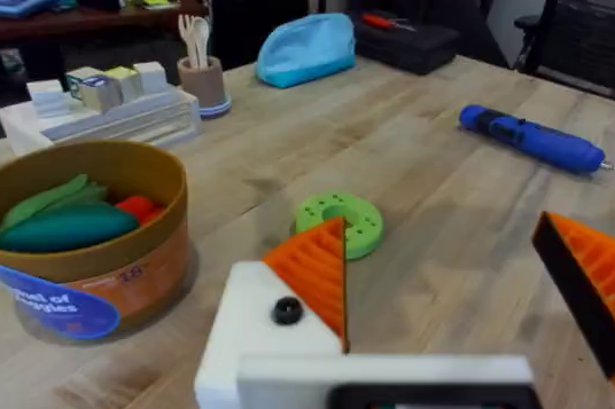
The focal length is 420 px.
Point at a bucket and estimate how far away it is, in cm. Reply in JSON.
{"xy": [93, 290], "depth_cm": 26.6}
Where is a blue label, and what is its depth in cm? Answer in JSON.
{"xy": [72, 313], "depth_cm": 27.6}
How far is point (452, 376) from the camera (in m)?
0.116
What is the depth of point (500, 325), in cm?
35.7
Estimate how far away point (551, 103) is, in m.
0.782
